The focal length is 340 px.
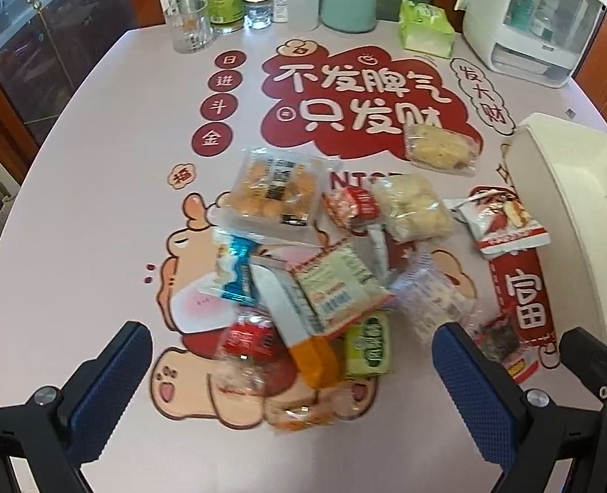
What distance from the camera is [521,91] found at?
0.51 meters

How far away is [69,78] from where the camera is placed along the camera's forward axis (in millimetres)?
1155

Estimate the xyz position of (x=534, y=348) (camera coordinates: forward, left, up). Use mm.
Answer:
(290, -252, -113)

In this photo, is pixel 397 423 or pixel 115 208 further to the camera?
pixel 115 208

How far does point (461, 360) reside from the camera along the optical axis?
3.53 inches

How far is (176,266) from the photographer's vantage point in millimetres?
322

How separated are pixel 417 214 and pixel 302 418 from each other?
0.21 metres

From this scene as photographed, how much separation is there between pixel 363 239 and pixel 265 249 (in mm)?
101

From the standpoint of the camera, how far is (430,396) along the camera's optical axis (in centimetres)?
27.1

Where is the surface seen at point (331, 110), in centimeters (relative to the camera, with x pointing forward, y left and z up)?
(43.6, -4.0, 18.7)

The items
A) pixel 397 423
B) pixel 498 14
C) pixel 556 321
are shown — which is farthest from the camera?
pixel 498 14

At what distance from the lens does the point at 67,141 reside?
40.7 centimetres

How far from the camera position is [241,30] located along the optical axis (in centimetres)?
55.2

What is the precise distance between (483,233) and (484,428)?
0.913 feet

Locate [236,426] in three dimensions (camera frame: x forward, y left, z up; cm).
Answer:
(25.6, 5.6, -15.6)

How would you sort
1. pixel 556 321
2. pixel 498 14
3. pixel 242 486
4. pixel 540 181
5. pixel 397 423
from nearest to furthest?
pixel 242 486, pixel 397 423, pixel 556 321, pixel 540 181, pixel 498 14

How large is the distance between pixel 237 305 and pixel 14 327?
0.920 feet

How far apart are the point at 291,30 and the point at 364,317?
0.55 m

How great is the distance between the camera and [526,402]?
6.4 centimetres

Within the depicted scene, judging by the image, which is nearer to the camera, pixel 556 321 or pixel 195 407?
pixel 195 407

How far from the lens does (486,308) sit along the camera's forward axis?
0.31 m

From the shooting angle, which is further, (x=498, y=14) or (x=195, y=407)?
(x=498, y=14)

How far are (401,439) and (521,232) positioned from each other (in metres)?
0.23
